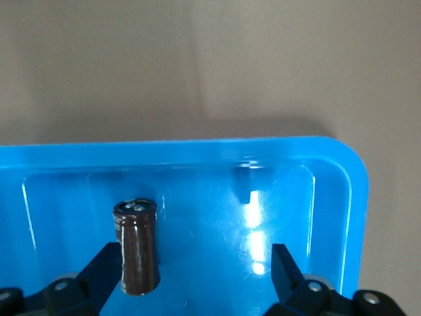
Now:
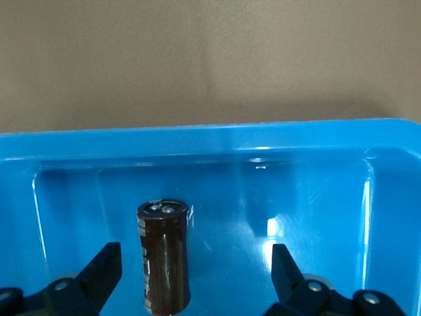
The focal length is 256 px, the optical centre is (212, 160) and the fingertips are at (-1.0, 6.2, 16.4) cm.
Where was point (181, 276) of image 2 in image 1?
[151, 262]
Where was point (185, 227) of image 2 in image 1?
[153, 222]
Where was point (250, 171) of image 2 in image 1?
[213, 174]
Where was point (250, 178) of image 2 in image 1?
[213, 180]
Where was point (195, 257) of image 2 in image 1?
[164, 246]
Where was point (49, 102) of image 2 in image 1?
[36, 116]
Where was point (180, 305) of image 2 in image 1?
[151, 286]
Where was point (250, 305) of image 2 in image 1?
[213, 285]
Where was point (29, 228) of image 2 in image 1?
[19, 222]
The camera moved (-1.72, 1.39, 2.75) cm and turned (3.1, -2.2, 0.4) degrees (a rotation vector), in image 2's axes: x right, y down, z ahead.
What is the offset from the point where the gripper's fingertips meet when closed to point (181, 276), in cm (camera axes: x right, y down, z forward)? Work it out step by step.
In image 1: (151, 262)
Lens distortion: small
Corrected for the turn = (151, 262) rotated by (-3.1, 2.2, -0.4) degrees = (161, 278)
Parallax in x = 161 - 181 = -20 px
Pixels from centre = 161 - 212 = -51 px
Depth = (focal length · move right - pixels from centre · move ahead) / parallax = (256 · (-1.72) - (-51) · 2.75) / (-20) = (-440.32 - (-140.25)) / (-20) = -300.07 / (-20) = 15.0 cm
Right of the camera = (x - centre x) · depth / focal length = (181 - 212) · 15.0 / 256 = -1.8 cm
Down from the camera = (y - centre y) · depth / focal length = (276 - 160) · 15.0 / 256 = 6.8 cm
Offset = (right, down, depth) - fingertips = (-1.8, 6.8, 15.0) - (-1.0, 6.2, 16.4) = (-0.8, 0.6, -1.4) cm
Is that point where the fingertips would close? yes
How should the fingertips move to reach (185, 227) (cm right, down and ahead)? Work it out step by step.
In image 1: (153, 222)
Lens distortion: small
Corrected for the turn = (153, 222) rotated by (-3.1, 2.2, -0.4) degrees = (163, 237)
Parallax in x = 163 - 185 = -22 px
Pixels from centre = 163 - 212 = -49 px
Depth = (focal length · move right - pixels from centre · move ahead) / parallax = (256 · (-1.72) - (-49) · 2.75) / (-22) = (-440.32 - (-134.75)) / (-22) = -305.57 / (-22) = 13.9 cm
Right of the camera = (x - centre x) · depth / focal length = (185 - 212) · 13.9 / 256 = -1.5 cm
Down from the camera = (y - centre y) · depth / focal length = (227 - 160) · 13.9 / 256 = 3.6 cm
Offset = (right, down, depth) - fingertips = (-1.5, 3.6, 13.9) - (-1.0, 6.2, 16.4) = (-0.5, -2.6, -2.5) cm
Is that point where the fingertips would close? no
